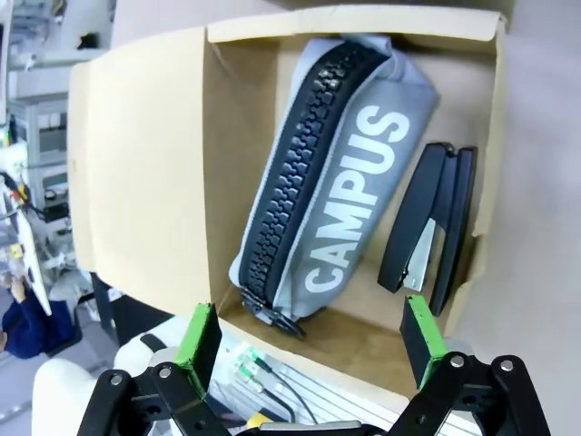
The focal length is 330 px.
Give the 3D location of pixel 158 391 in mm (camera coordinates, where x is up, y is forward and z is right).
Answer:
(-52, 88, -41)

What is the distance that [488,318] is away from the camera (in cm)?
22.9

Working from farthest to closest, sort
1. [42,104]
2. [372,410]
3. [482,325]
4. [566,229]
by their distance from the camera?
[42,104], [372,410], [482,325], [566,229]

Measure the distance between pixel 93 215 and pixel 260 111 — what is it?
0.711 feet

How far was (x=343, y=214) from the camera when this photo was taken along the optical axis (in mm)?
230

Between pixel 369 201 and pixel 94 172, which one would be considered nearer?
pixel 369 201

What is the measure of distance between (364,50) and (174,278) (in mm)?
231

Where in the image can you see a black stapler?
(431, 228)

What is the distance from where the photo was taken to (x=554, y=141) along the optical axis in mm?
169

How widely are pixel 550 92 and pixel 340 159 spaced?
6.17 inches

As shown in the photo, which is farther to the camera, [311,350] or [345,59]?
[311,350]

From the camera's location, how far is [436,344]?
0.335 feet

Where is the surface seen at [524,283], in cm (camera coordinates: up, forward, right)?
(-4.5, 20.6, 17.7)

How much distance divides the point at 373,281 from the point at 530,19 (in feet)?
0.80

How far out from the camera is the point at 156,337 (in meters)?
0.46

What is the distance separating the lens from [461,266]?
0.712 feet

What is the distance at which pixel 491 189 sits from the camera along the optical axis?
14.3 cm

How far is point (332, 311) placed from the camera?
303mm
